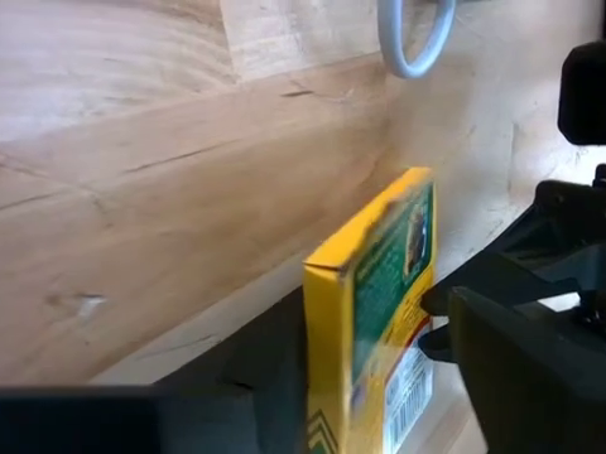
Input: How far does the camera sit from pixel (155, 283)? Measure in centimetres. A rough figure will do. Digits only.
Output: 8
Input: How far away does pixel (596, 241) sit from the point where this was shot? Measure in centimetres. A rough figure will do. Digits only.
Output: 13
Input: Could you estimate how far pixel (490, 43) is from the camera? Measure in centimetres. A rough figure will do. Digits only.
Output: 15
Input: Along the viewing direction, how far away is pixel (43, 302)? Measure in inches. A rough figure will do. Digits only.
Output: 3
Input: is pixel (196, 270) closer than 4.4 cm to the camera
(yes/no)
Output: no
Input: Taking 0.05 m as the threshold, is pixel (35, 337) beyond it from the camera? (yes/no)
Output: yes
